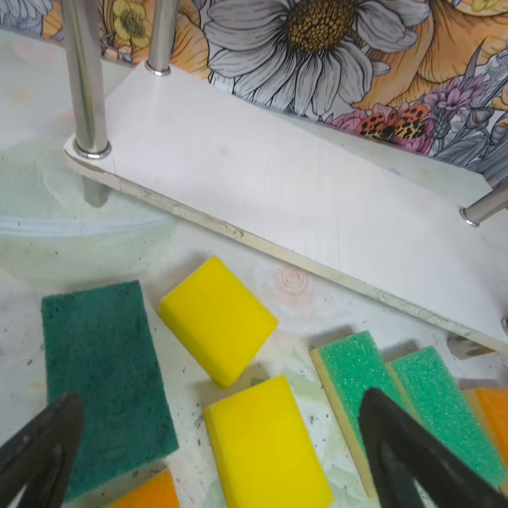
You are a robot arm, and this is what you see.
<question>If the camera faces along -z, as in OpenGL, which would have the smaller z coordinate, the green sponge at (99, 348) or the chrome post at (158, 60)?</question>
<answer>the chrome post</answer>
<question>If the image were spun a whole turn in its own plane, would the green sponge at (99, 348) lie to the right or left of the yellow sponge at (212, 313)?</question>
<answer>left</answer>
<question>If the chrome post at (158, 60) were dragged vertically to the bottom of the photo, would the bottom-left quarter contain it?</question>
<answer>yes</answer>
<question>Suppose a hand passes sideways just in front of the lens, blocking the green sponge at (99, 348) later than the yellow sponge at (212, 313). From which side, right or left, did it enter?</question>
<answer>right</answer>
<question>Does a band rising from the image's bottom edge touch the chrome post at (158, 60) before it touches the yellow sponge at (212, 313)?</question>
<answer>no</answer>
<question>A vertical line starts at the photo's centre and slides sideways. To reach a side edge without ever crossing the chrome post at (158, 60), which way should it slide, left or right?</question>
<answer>right</answer>
